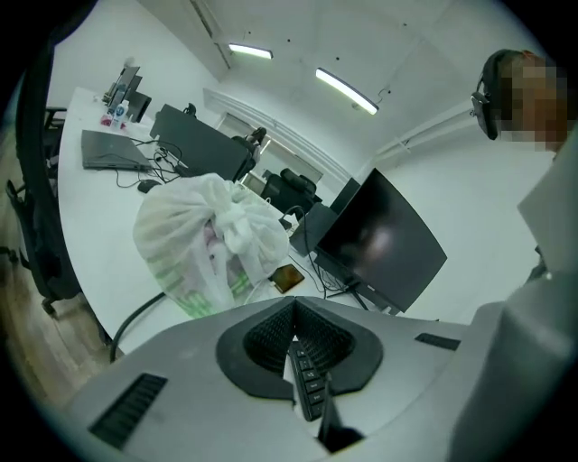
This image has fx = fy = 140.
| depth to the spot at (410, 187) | 5 ft |
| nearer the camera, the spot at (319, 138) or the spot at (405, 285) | the spot at (405, 285) |
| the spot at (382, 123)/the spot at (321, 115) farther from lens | the spot at (321, 115) |
